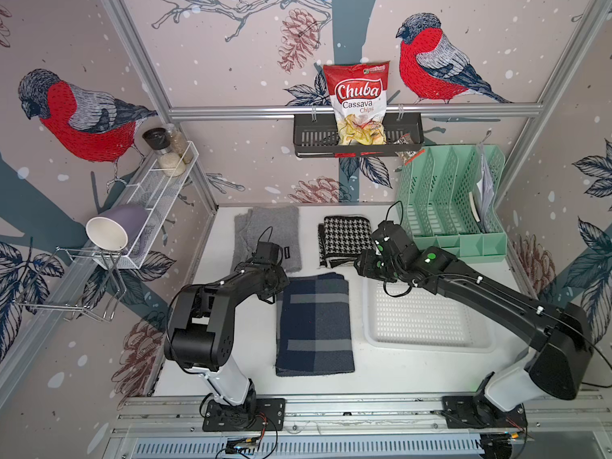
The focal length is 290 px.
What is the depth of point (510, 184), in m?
1.159
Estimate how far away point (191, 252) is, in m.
1.147
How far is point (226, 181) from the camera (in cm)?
120.1
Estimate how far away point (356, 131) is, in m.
0.885
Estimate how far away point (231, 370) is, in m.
0.583
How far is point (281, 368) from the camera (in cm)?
80.0
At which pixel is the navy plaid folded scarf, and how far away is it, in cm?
(315, 339), 85.7 cm
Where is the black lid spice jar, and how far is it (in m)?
(159, 139), 0.793 m
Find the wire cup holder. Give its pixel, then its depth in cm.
(77, 281), 59.8 cm
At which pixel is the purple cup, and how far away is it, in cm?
(112, 229), 62.1 cm
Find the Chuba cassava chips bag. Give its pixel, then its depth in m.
(361, 117), 0.866 m
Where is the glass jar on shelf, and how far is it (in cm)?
(177, 142), 86.5 cm
